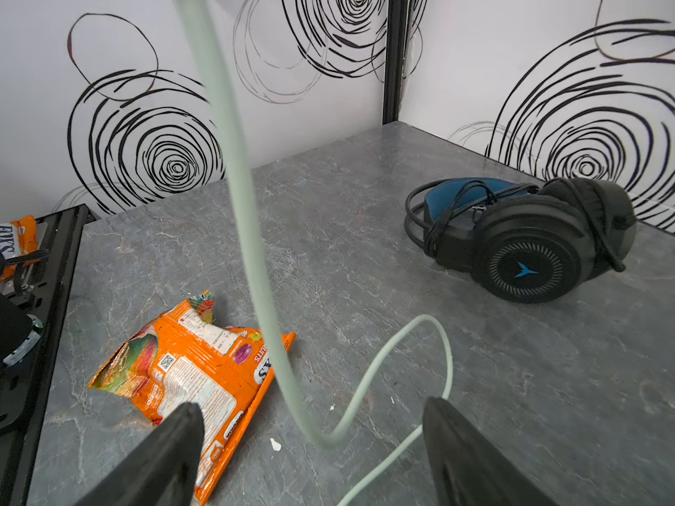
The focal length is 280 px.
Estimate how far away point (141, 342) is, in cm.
25.9
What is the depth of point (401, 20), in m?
0.63
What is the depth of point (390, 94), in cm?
71.7
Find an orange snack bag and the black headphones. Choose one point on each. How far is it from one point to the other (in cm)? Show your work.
Orange snack bag: pixel (187, 361), depth ≈ 24.0 cm
Black headphones: pixel (536, 239), depth ≈ 25.1 cm
Gap across the image ≈ 32.0 cm
Depth gap = 25.1 − 24.0 = 1.1 cm
Distance = √(gap across the image² + depth gap²) = √(32.0² + 1.1²) = 32.0 cm
